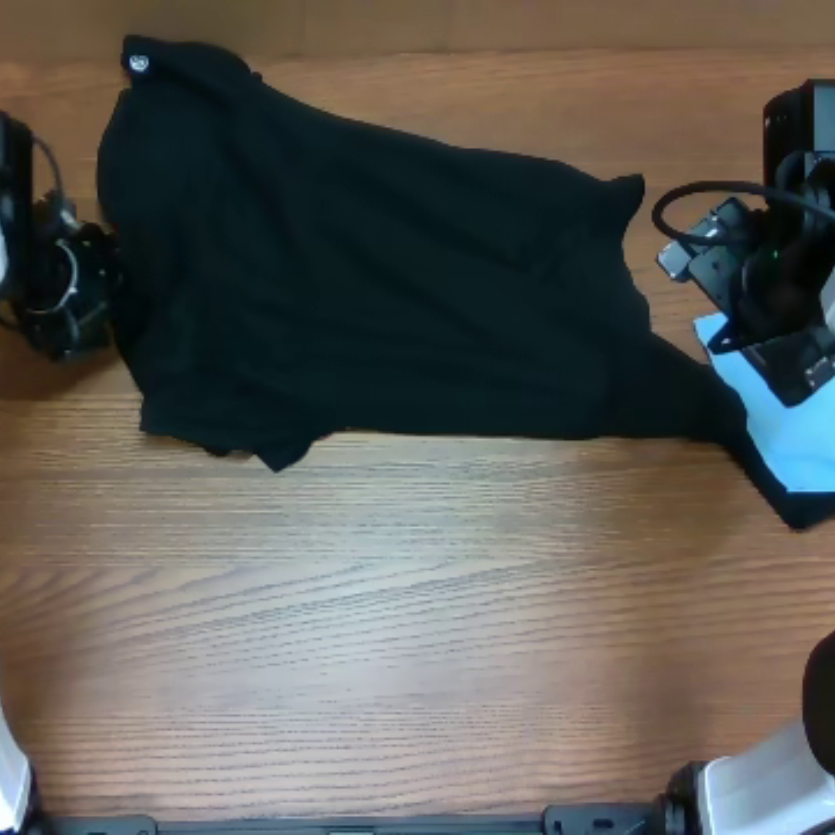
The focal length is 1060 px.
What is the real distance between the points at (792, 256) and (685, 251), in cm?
18.1
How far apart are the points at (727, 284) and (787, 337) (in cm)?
5.3
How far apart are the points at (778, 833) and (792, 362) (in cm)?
29.6
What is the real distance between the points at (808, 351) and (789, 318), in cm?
5.4
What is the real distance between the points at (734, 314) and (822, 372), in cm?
7.5
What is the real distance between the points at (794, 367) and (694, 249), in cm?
10.6
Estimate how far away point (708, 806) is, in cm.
66.6
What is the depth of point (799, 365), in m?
0.703
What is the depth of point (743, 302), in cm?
68.8
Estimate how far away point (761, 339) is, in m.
0.708
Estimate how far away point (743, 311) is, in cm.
69.6
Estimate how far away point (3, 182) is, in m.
0.705
